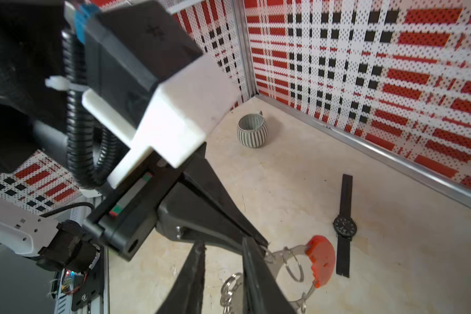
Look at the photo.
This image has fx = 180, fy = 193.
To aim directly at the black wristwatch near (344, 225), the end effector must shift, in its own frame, down.
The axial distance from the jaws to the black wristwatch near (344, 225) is 0.21 m.
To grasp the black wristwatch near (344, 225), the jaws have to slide right.
